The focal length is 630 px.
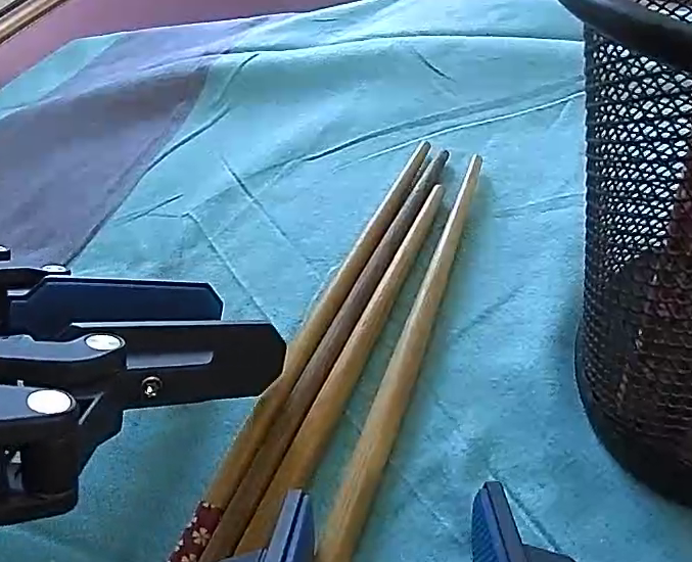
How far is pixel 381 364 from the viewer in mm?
141

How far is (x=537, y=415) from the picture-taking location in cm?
12.2

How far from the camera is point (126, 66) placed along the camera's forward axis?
348 millimetres

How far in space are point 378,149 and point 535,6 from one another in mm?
122

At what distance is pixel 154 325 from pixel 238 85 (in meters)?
0.175

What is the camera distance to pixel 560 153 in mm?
180

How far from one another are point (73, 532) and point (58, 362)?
0.060 metres

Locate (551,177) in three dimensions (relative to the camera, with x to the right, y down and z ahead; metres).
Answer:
(0.059, -0.031, 0.173)

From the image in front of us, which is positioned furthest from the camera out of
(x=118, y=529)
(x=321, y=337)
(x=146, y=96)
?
(x=146, y=96)

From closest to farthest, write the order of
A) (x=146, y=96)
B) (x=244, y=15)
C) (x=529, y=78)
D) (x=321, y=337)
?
(x=321, y=337) < (x=529, y=78) < (x=146, y=96) < (x=244, y=15)

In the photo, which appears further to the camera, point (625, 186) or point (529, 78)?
point (529, 78)

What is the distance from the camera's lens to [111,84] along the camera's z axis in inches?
12.21

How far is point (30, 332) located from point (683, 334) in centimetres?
13.2

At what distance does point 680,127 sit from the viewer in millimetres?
73

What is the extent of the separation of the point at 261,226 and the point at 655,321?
0.406 ft

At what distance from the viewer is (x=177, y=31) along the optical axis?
388 millimetres

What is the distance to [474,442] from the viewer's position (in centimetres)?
12.1

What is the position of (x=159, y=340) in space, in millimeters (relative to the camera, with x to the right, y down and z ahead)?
(-35, 11, 115)

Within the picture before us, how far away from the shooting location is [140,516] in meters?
0.126

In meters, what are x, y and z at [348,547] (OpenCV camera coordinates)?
(0.000, 0.049, 0.110)

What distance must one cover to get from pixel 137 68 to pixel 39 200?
12.0 centimetres

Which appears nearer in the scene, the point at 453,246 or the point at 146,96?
the point at 453,246

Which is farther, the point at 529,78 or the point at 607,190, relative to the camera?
the point at 529,78
